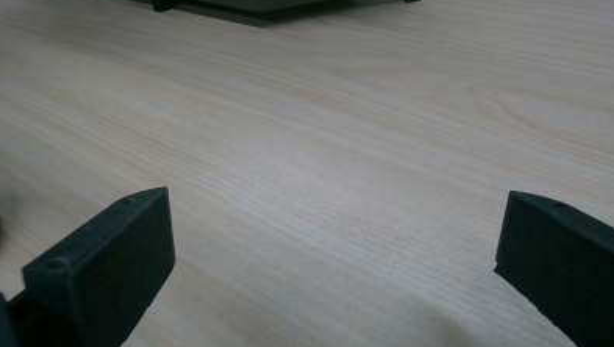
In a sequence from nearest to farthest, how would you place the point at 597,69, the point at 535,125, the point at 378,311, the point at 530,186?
the point at 378,311 < the point at 530,186 < the point at 535,125 < the point at 597,69

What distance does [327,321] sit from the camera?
0.113m

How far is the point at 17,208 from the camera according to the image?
152 mm

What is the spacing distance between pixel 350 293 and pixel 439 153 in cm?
8.2

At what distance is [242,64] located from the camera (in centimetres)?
22.3

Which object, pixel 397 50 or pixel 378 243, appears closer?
pixel 378 243

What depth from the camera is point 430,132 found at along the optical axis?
17.2 cm

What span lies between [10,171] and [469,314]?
0.217m

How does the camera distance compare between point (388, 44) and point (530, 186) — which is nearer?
point (530, 186)

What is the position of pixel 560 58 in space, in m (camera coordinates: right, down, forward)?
(0.156, -0.071, 0.209)

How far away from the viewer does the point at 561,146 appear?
161 millimetres

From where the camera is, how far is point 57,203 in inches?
6.02

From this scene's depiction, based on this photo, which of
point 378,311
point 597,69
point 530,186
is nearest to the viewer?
point 378,311

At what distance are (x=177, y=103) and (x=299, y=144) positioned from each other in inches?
3.24

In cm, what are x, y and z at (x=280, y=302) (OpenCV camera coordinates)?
(-0.9, 4.5, 11.8)

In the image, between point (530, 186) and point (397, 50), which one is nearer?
point (530, 186)

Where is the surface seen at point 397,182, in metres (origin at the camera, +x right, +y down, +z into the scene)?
(0.040, 0.004, 0.152)

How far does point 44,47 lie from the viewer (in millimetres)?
258

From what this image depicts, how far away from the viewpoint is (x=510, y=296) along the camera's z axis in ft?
0.380

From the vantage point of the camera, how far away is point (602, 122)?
0.558 feet

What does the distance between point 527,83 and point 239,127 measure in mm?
165

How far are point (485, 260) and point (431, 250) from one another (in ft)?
0.062

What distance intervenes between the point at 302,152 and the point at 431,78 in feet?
0.315
